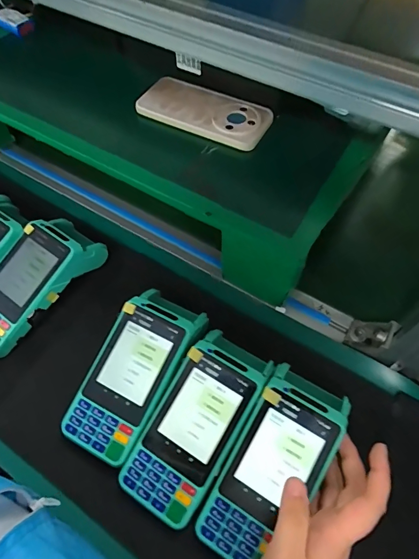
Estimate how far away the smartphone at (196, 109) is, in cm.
46.4
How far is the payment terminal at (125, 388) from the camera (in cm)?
38.0
